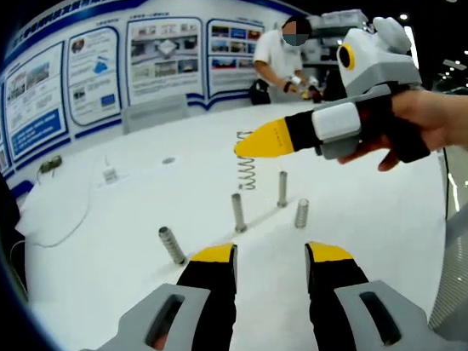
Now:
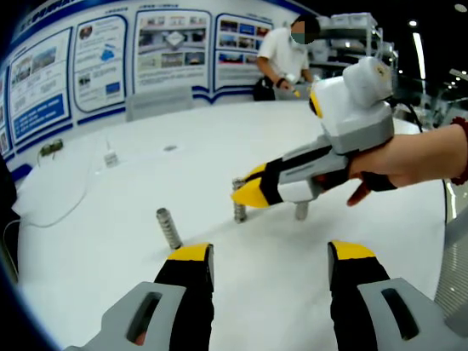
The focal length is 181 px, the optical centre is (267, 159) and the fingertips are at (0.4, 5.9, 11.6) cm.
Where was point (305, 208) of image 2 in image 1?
[305, 214]
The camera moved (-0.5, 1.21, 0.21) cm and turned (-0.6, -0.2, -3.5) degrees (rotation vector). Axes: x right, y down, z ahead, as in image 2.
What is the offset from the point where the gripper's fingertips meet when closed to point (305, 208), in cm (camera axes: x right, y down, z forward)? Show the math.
In image 1: (305, 214)
Lens distortion: small
Without the rotation = (305, 214) rotated by (0.6, 0.2, 3.5) degrees = (302, 214)
Parallax in y = 214 - 208 = 6 px, too small to triangulate
Depth by eye ~ 23.8 cm
Right of the camera ~ 5.3 cm
Down from the camera ~ 6.8 cm
From the fingertips = (right, down, depth) - fingertips = (5.3, 6.8, 23.8) - (0.4, 5.9, 11.6) = (4.9, 0.9, 12.2) cm
Would closing now pinch that exact spot? no
